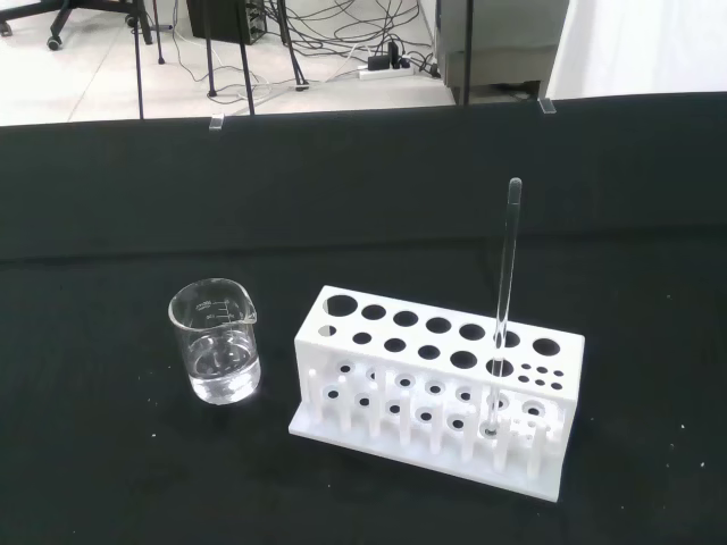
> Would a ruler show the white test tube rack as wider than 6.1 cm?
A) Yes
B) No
A
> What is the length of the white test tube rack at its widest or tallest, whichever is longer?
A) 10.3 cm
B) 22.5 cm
B
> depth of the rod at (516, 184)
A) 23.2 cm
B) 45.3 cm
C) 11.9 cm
B
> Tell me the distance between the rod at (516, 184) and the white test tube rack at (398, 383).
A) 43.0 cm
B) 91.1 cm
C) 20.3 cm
C
